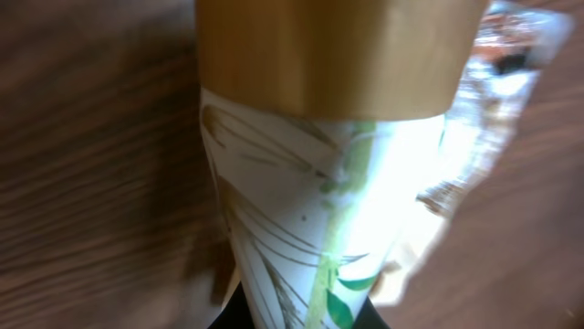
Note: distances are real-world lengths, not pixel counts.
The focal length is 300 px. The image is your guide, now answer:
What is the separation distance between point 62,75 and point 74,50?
12 millimetres

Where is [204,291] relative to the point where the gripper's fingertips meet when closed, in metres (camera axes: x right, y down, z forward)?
(-0.054, 0.045, 0.090)

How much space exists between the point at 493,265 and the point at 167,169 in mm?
298

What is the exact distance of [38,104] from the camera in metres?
0.13

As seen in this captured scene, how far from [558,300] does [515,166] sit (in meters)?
0.23

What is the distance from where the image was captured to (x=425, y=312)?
0.882ft

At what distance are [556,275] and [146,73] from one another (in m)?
0.43

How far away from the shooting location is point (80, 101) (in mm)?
130

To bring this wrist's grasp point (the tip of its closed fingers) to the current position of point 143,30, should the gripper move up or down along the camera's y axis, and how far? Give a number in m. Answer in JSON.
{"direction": "up", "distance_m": 0.093}

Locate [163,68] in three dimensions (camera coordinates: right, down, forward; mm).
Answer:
(-60, -44, 136)

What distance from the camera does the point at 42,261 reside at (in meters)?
0.15

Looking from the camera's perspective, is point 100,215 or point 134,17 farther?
point 100,215

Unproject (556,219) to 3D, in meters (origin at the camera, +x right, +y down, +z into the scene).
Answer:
(0.255, 0.053, 0.285)

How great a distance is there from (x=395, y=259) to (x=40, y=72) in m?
0.24

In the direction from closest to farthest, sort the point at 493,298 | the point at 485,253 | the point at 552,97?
1. the point at 552,97
2. the point at 485,253
3. the point at 493,298

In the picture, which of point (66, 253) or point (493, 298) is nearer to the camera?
point (66, 253)

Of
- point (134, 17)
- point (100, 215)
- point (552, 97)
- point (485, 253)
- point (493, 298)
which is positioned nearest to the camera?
point (134, 17)

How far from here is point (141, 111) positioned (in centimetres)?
13.9

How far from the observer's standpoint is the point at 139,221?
6.16 inches

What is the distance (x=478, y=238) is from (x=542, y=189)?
74 millimetres

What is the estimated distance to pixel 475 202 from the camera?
238mm

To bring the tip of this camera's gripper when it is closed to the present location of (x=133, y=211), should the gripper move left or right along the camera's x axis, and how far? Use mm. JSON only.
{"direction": "left", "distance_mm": 82}

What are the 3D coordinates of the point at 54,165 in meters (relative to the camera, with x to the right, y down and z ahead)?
(-0.110, 0.000, 0.135)

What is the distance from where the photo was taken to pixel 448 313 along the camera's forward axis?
0.923 ft

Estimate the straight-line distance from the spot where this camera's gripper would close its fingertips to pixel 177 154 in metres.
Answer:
0.09

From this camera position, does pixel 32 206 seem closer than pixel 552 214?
Yes

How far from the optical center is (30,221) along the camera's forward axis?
0.460ft
